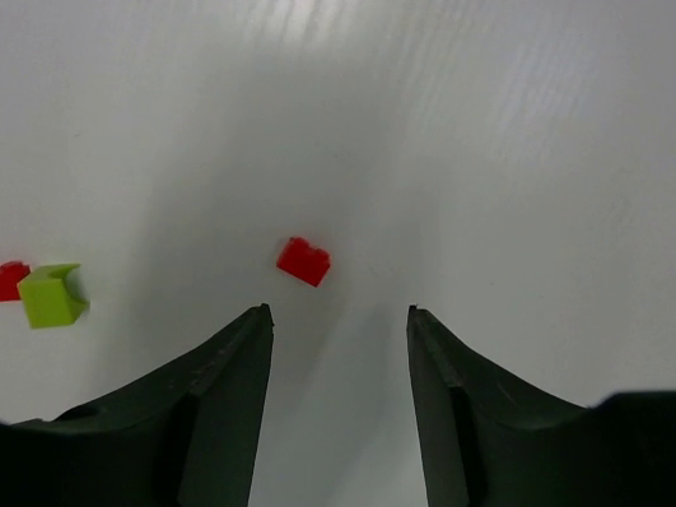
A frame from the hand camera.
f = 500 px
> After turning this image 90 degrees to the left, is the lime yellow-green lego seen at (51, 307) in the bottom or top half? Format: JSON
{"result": "bottom"}
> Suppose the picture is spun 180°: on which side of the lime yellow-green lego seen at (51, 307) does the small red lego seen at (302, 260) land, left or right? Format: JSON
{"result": "left"}
